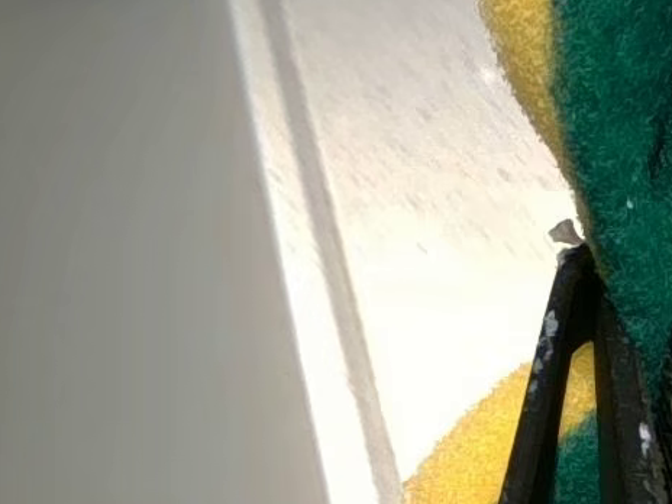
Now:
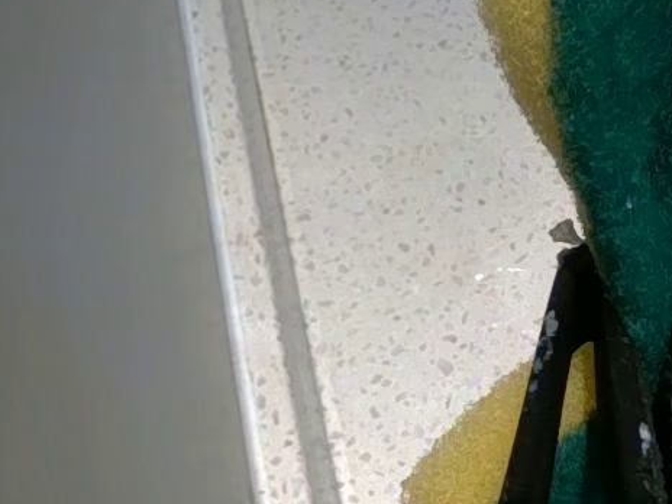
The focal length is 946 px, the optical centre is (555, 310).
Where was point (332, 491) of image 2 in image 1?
out of view
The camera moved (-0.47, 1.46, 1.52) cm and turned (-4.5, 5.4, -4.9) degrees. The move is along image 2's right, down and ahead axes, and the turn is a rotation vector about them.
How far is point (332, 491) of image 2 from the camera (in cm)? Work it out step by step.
In image 1: out of view, so can't triangulate
Depth ≈ 30.3 cm
